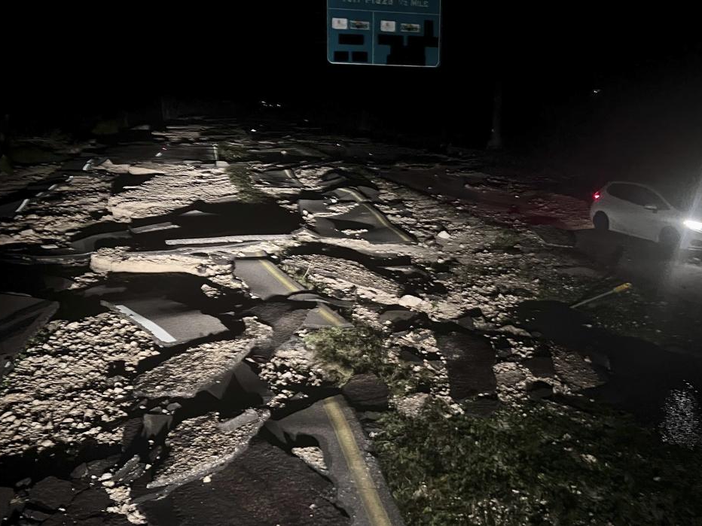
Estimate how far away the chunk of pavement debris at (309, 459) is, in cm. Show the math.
Edges: (292, 447), (327, 473)
True size ~ 40.1 cm
Size in pixels = sqrt((327 - 292)**2 + (473 - 447)**2) = 44 px
Focal length ~ 480 px
Depth = focal length * true size / size in pixels = 480 * 40.1 / 44 = 437.5 cm
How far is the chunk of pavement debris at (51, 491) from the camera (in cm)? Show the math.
Edges: (28, 494), (74, 494)
True size ~ 36.9 cm
Size in pixels = 74 - 28 = 46 px
Depth = focal length * true size / size in pixels = 480 * 36.9 / 46 = 385.0 cm
